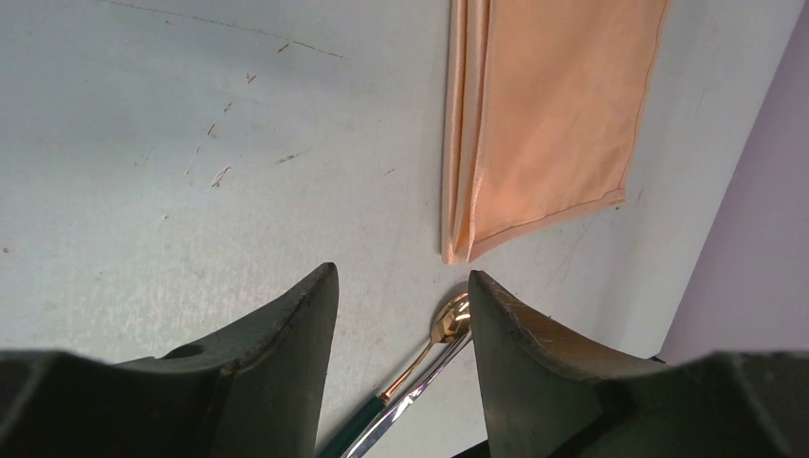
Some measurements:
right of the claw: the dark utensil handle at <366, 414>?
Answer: nope
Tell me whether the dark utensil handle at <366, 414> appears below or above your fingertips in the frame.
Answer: below
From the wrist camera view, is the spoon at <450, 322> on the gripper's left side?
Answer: nope
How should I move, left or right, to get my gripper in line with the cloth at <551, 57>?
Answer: right
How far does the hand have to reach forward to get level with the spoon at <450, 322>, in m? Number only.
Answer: 0.057
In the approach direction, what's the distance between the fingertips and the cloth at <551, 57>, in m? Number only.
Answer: 0.185
